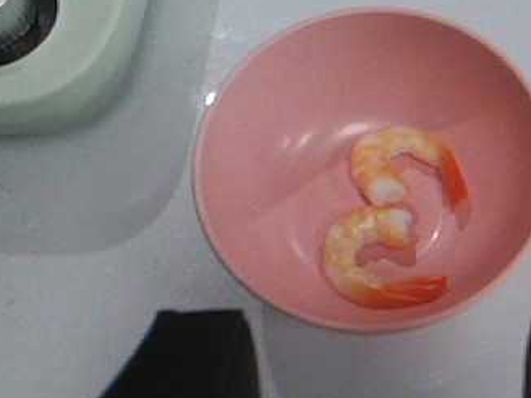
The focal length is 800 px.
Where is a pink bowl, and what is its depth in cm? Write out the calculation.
Location: (353, 71)
Edge pixels: (251, 290), (493, 49)
Size in the image = √((493 - 251)² + (290 - 49)²) = 342 px
Actual size ≈ 13.3 cm
Distance from the camera = focal length × actual size / size in the image = 800 × 13.3 / 342 = 31.1 cm
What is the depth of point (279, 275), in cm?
30.8
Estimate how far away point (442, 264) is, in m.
0.323
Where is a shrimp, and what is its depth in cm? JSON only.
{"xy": [386, 225], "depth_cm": 32.8}
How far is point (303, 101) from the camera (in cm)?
33.8
